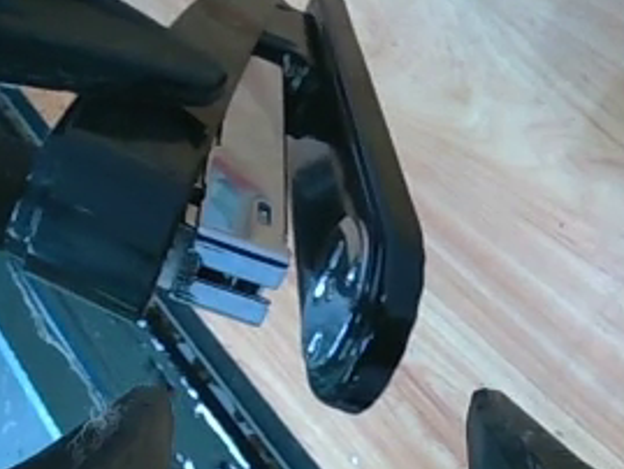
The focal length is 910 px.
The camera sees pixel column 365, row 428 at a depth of 14.6 inches.
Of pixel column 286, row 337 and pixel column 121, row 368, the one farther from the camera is pixel column 121, row 368.
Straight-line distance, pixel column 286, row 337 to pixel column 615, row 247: 6.6 inches.
